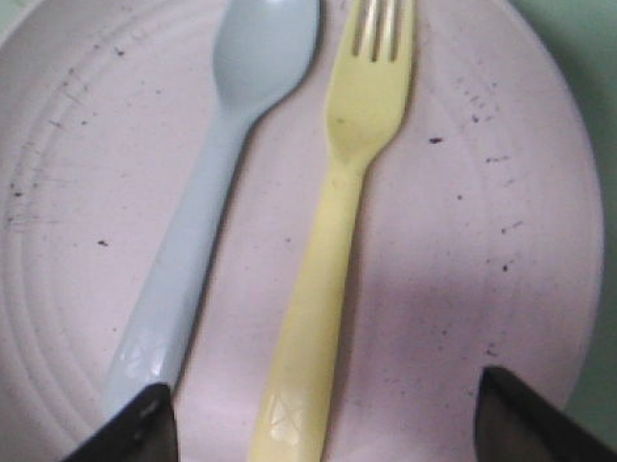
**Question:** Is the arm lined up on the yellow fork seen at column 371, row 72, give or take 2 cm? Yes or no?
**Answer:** No.

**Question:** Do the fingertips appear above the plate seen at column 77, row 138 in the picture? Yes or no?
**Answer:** No.

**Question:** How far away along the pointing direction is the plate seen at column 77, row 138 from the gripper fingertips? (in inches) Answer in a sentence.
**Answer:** Along the gripper's pointing direction, the plate seen at column 77, row 138 lies ahead of the fingertips by 4.7 in.

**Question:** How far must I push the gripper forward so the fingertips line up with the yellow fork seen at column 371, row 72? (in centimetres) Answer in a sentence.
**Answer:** To be level with the yellow fork seen at column 371, row 72, the gripper must still advance 11.0 cm.

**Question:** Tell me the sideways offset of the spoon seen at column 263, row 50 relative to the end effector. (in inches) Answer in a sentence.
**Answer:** Lining my fingers up with the spoon seen at column 263, row 50 takes a sideways move of 0.8 in left.

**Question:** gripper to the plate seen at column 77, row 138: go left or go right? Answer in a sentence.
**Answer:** Compared with the jaws, the plate seen at column 77, row 138 is off to the left.

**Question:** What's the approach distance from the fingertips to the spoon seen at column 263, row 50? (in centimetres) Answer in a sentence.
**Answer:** In the pointing direction, the distance still to close between the jaws and the spoon seen at column 263, row 50 is 11.4 cm.

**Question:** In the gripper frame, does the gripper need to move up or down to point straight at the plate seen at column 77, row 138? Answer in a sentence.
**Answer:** To aim directly at the plate seen at column 77, row 138, the end effector must shift, in its own frame, up.

